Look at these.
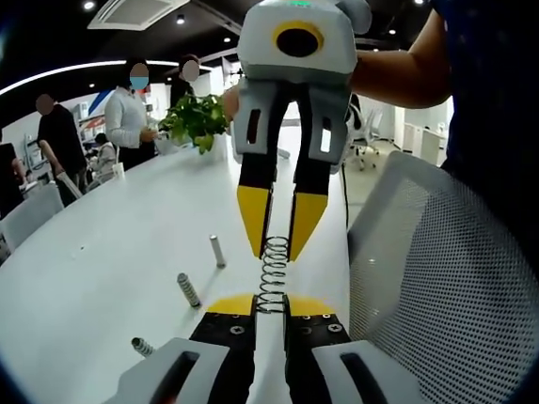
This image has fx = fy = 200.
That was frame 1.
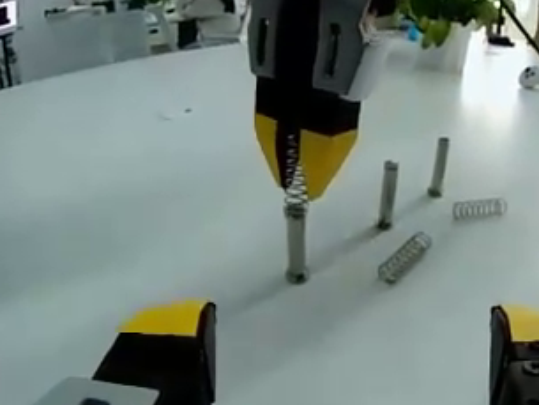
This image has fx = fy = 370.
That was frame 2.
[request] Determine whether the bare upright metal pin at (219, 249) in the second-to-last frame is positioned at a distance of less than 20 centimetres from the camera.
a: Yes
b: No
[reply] b
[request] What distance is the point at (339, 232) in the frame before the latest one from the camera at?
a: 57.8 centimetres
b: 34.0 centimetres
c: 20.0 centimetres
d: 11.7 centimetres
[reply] b
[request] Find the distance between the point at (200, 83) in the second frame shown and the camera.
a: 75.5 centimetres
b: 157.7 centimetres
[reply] a
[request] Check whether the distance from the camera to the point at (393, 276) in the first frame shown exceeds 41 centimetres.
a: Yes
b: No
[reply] b
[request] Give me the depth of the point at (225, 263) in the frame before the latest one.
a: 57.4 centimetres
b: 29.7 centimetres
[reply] b
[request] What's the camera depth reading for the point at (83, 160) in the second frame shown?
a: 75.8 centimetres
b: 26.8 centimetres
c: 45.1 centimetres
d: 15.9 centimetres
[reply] c
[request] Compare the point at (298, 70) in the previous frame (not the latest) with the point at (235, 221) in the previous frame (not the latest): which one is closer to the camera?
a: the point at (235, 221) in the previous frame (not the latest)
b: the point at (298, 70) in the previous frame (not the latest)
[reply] b
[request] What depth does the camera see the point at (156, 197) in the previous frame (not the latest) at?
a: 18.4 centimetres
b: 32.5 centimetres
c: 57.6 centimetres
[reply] c
